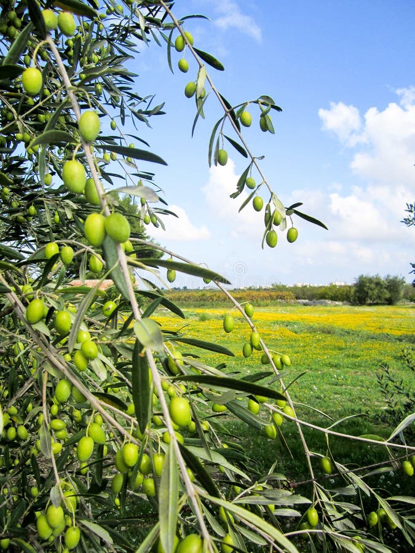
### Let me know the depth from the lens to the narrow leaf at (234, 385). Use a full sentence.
The photo places the narrow leaf at (234, 385) at a depth of 35.7 centimeters.

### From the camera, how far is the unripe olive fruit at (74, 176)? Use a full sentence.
The distance between the camera and the unripe olive fruit at (74, 176) comes out to 36.1 centimeters.

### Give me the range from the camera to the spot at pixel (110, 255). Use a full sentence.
Looking through the camera, the spot at pixel (110, 255) is about 35.4 centimeters away.

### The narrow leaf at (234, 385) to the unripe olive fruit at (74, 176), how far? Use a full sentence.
A string stretched from the narrow leaf at (234, 385) to the unripe olive fruit at (74, 176) would measure 16.2 centimeters.

